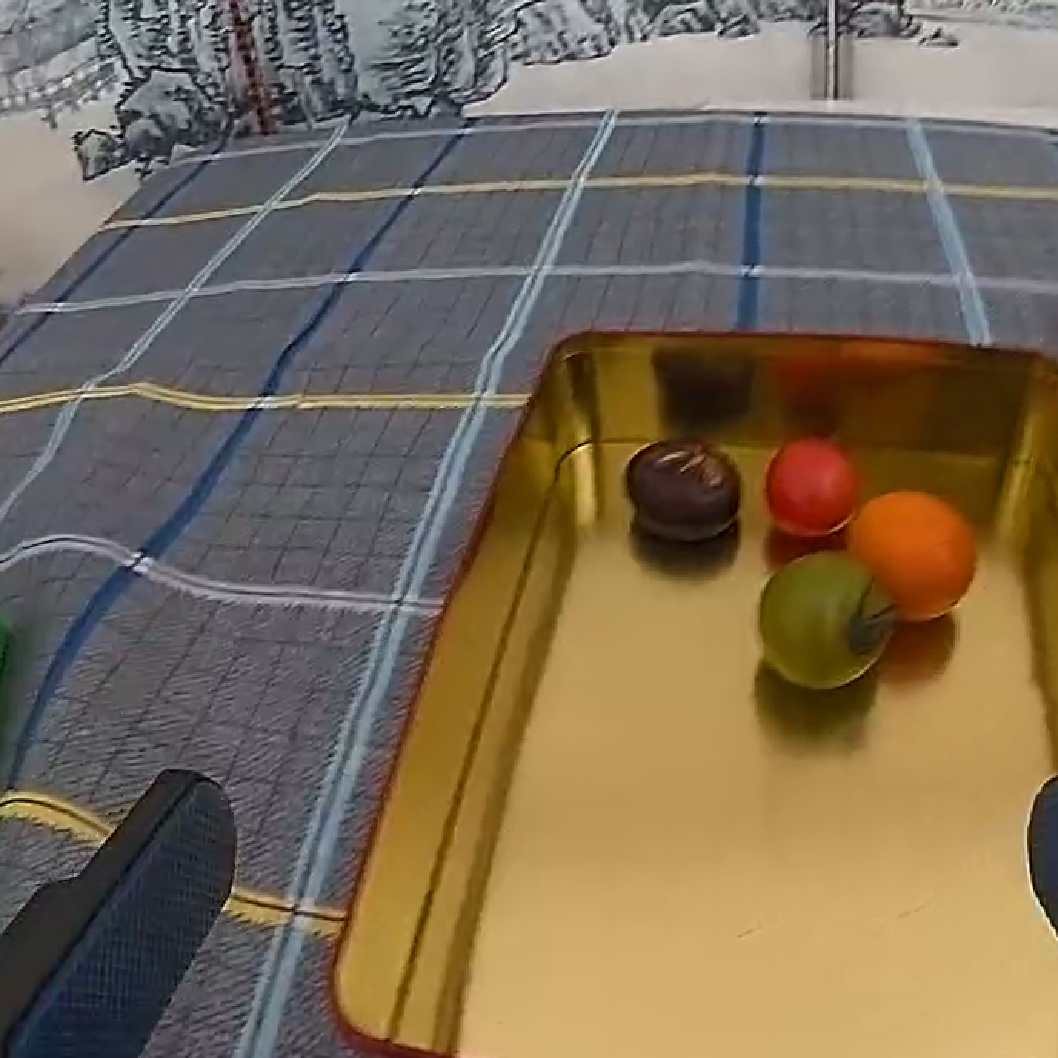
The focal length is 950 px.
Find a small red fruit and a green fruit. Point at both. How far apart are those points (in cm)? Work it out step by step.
Small red fruit: pixel (811, 486), depth ≈ 29.0 cm
Green fruit: pixel (823, 622), depth ≈ 24.3 cm
Difference across the image ≈ 3.7 cm
Depth difference = 29.0 − 24.3 = 4.7 cm
Distance = √(difference across the image² + depth difference²) = √(3.7² + 4.7²) = 6.0 cm
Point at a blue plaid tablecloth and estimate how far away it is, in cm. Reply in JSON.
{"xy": [272, 568], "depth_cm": 31.6}
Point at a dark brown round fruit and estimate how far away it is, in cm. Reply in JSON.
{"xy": [685, 491], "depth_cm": 29.9}
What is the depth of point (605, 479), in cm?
33.6
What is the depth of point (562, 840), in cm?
23.3
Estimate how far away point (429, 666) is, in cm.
21.6
